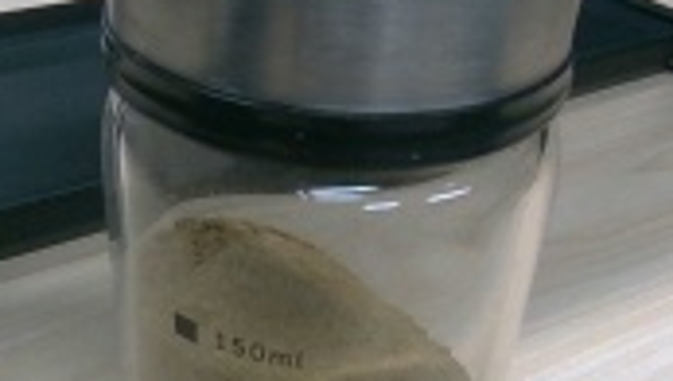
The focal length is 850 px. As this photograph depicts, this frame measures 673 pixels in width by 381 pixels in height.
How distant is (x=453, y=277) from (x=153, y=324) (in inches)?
2.01

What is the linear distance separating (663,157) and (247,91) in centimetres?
28.5

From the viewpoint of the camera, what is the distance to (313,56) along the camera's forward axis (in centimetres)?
11.1

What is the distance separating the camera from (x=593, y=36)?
44.0 cm

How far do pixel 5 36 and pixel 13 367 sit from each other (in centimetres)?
22.2

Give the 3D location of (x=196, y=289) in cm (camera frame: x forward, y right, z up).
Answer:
(13.2, -2.2, -1.6)

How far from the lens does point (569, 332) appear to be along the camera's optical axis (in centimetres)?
26.0

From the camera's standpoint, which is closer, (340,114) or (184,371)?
(340,114)

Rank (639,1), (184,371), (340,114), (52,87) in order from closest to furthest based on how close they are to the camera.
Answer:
(340,114), (184,371), (52,87), (639,1)

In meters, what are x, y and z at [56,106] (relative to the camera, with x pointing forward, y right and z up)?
(0.347, -0.116, 0.035)

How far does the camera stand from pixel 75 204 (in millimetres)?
280

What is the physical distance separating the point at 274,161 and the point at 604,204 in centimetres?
23.3

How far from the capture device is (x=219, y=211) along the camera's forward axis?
12.5cm

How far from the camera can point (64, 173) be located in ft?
1.010

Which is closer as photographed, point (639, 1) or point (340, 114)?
point (340, 114)

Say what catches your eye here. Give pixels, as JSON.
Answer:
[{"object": "glass jar", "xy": [332, 340]}]

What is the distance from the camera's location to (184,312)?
0.443 ft

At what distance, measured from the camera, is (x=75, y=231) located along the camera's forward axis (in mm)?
283
